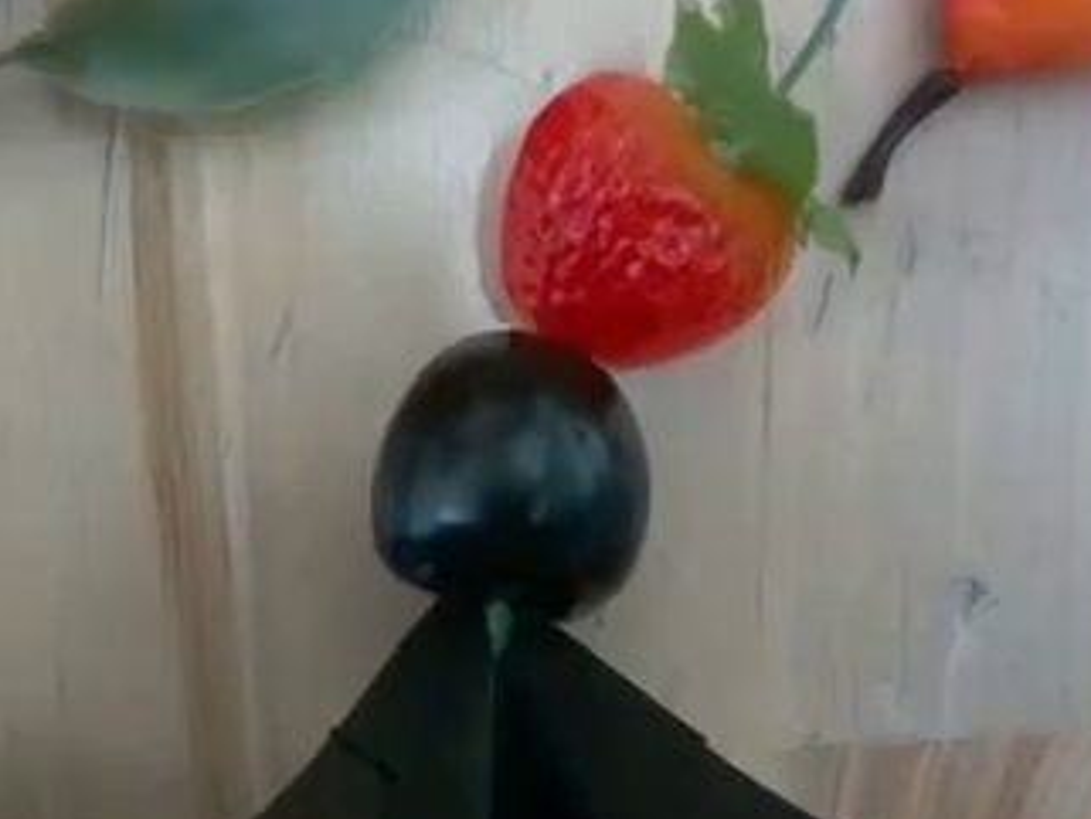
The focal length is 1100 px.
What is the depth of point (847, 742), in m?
0.11
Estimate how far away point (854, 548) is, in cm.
11.1
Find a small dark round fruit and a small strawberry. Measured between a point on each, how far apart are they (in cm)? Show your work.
Small dark round fruit: at (514, 480), depth ≈ 9.2 cm
Small strawberry: at (664, 208), depth ≈ 9.3 cm
Difference in the image plane ≈ 2.6 cm
Depth difference = 9.3 - 9.2 = 0.1 cm
Total distance = sqrt(difference in the image plane^2 + depth difference^2) = sqrt(2.6^2 + 0.1^2) = 2.6 cm
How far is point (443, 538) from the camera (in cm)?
9.4
